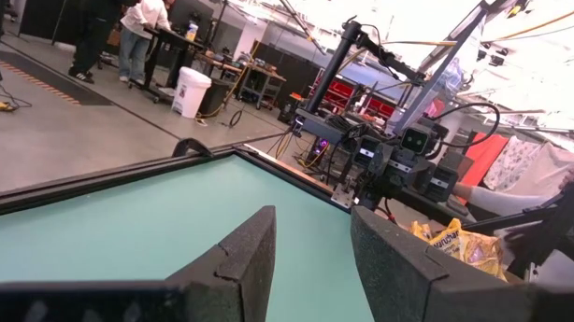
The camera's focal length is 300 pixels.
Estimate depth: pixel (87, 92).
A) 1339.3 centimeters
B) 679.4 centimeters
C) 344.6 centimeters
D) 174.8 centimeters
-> C)
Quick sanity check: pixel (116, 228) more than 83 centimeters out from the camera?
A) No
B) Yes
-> A)
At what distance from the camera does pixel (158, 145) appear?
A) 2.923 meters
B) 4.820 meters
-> A)
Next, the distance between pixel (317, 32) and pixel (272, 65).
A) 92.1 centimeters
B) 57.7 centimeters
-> A)
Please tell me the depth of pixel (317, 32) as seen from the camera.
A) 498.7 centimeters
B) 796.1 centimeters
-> A)
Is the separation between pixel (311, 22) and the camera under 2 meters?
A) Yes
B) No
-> B)
